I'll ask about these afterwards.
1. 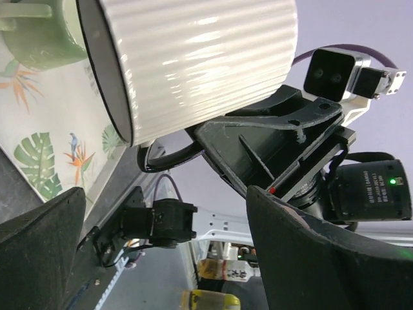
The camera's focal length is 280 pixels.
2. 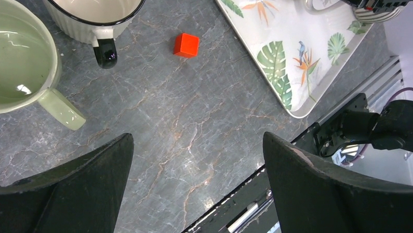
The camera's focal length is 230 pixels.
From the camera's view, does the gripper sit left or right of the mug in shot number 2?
Right.

